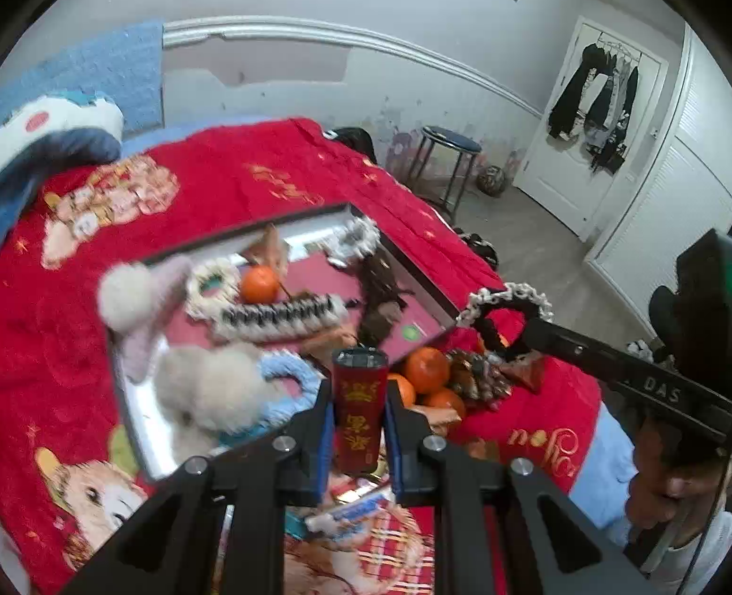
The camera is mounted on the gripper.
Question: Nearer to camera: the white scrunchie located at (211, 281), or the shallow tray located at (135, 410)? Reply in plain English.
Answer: I'd say the shallow tray.

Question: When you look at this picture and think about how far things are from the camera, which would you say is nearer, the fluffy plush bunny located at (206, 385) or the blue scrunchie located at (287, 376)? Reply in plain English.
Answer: Going with the fluffy plush bunny.

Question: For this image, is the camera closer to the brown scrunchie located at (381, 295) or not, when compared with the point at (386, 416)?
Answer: No

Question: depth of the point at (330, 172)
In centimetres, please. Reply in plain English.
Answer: About 51.5 cm from the camera.

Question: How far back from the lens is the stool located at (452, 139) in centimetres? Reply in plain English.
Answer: 112.7 cm or so.

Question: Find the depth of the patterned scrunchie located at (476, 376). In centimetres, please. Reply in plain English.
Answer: Somewhere near 23.7 cm.

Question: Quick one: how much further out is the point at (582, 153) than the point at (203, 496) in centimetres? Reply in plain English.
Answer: Around 171.6 cm, I think.

